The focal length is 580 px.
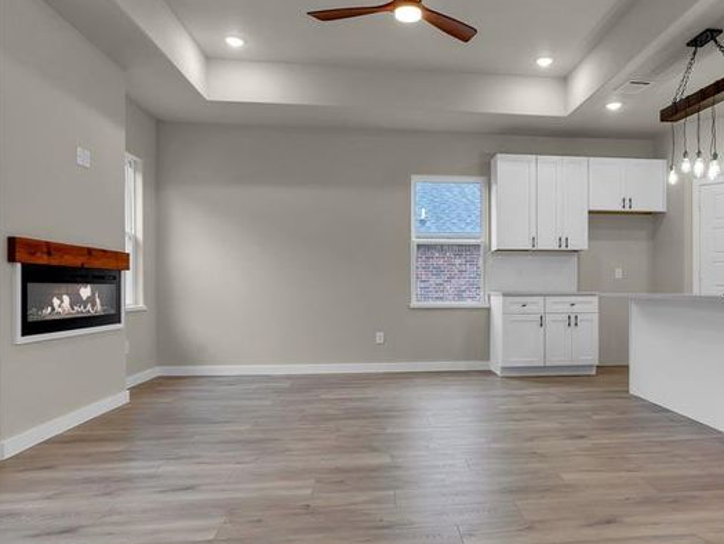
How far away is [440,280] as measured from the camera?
6.70m

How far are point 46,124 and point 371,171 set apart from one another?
3.35 metres

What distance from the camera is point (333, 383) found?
594 cm

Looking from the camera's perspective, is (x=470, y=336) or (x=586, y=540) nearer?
(x=586, y=540)

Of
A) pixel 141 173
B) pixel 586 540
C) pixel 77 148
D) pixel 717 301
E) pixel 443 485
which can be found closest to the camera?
pixel 586 540

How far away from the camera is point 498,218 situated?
6302 mm

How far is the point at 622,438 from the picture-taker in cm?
345

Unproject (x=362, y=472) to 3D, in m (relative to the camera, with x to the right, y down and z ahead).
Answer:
(0.02, 1.04, 3.02)

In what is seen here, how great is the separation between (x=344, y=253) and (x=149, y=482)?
3929 millimetres

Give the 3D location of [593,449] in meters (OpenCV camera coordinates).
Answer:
(1.37, 1.05, 3.24)

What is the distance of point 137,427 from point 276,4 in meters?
3.21

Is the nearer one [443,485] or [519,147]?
[443,485]

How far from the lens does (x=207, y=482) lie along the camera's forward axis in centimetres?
301

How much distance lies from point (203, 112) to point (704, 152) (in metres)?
5.49

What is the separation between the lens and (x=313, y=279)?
6.68 meters

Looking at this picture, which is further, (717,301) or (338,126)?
(338,126)

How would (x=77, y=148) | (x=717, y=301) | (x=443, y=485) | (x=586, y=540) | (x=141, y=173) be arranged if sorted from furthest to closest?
(x=141, y=173), (x=77, y=148), (x=717, y=301), (x=443, y=485), (x=586, y=540)

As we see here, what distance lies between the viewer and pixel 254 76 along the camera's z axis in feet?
19.0

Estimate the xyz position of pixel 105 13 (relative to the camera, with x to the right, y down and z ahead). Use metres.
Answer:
(-1.60, -1.65, 4.09)

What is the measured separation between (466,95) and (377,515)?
444 centimetres

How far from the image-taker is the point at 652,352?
14.7 ft

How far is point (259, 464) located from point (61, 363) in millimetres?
1777

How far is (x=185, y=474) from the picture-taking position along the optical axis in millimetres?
3160
